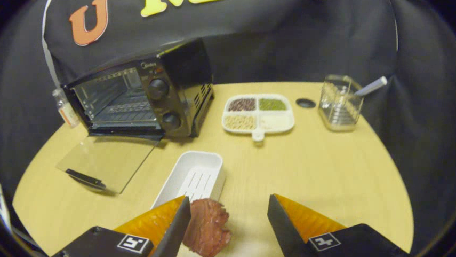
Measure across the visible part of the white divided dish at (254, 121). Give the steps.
Physical span ≈ 16.5 cm
Edges: (221, 118), (293, 116)
Span in the image = √((293 - 221)² + (118 - 116)²) = 72 px
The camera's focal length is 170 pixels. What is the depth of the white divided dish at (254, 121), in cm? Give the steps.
Depth = focal length · physical span / span in the image = 170 · 16.5 / 72 = 39.0 cm
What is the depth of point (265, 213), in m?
0.21
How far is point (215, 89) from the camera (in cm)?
57.8
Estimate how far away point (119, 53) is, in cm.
56.5
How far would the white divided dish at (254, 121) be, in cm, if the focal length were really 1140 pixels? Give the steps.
Depth = focal length · physical span / span in the image = 1140 · 16.5 / 72 = 261.2 cm
